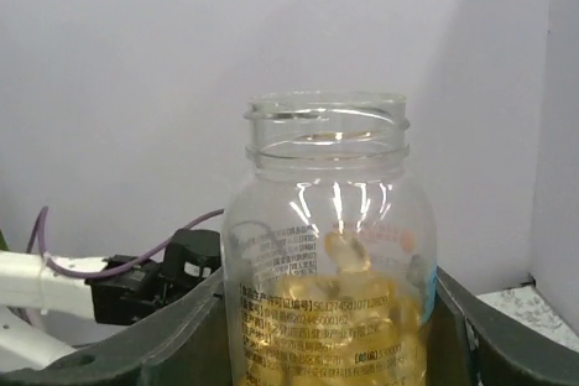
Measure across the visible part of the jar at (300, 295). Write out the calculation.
True span ~ 4.7 cm
Edges: (227, 295), (433, 295)
Span in the image = 433 - 227 = 206 px
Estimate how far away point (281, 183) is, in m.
0.104
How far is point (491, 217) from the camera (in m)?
1.011
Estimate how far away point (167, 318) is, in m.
0.096
